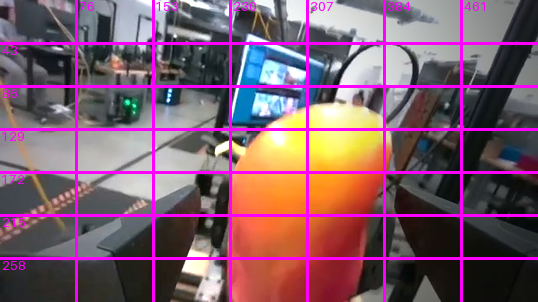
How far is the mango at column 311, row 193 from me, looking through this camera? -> I'd say 9.6 centimeters.
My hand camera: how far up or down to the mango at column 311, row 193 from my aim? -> Shift 0.9 centimeters up to line up.
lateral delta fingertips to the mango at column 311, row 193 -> 0.4 centimeters right, roughly.
